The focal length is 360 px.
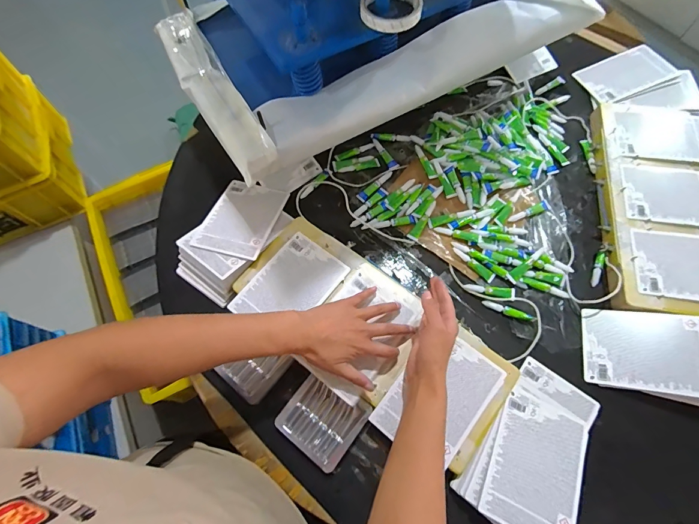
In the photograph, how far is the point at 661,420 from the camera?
0.50 m

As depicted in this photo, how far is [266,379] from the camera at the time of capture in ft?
1.74

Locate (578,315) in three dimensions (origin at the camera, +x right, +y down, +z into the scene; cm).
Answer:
(37.0, 8.6, 57.8)

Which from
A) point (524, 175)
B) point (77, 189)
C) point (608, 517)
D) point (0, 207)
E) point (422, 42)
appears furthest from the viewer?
point (77, 189)

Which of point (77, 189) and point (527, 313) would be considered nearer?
point (527, 313)

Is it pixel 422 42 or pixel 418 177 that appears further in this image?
pixel 418 177

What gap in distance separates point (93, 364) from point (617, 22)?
2.86 metres

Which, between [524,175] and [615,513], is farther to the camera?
[524,175]

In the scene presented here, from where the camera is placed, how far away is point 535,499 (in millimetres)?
452

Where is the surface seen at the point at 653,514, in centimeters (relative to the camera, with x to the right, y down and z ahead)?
(39.2, 32.5, 46.1)

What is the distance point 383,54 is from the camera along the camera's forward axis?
573mm

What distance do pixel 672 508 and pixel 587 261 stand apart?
354 millimetres

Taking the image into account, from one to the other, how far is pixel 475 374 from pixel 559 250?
11.26 inches

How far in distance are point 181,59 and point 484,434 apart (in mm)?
764

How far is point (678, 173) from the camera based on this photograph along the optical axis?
2.055 feet

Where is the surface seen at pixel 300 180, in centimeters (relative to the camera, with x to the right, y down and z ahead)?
(-9.5, -15.7, 69.4)

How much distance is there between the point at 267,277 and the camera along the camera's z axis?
0.57m

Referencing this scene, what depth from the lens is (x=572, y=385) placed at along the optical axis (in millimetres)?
537

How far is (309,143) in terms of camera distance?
0.55 metres

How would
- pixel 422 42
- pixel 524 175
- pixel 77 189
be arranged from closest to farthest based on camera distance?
pixel 422 42 → pixel 524 175 → pixel 77 189

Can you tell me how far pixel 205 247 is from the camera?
1.917 feet

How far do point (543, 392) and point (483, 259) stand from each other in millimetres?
219

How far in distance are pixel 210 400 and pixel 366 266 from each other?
31.9 centimetres
